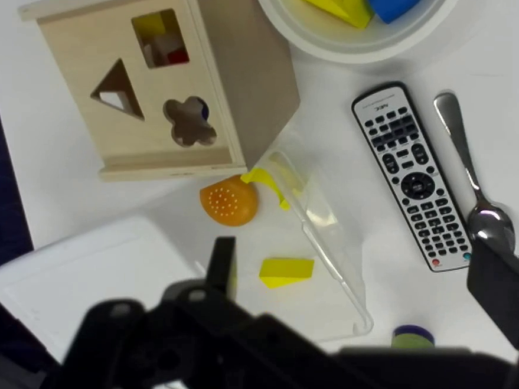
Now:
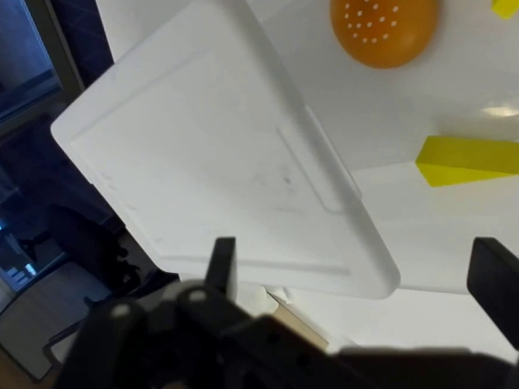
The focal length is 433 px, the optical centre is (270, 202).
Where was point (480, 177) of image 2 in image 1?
[293, 281]
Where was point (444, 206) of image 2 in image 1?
[280, 298]
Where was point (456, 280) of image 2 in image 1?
hidden
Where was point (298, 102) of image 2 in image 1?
[191, 259]
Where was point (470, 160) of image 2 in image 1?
[287, 272]
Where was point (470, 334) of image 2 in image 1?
hidden
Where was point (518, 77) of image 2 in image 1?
[301, 229]
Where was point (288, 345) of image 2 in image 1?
on the gripper
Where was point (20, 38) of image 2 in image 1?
out of view
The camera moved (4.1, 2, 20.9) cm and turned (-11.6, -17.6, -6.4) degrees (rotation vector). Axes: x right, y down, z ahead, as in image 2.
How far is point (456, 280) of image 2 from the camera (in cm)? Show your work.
Same point in image 1: hidden, so can't triangulate
Depth ≈ 40.7 cm
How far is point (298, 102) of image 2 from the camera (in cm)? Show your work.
Same point in image 1: (191, 259)
Lens distortion: small
With the camera's turn undone = (191, 259) rotated by (11.6, 17.6, 6.4) degrees = (325, 169)
Shift in y = 169 − 102 = 67 px
Pixels from centre = 169 − 202 = -33 px
Depth = (focal length × move down − pixels from centre × move ahead) ÷ shift = (433 × 2 − (-33) × 20.9) ÷ 67 = (866 − (-689.7)) ÷ 67 = 1555.7 ÷ 67 = 23.2 cm
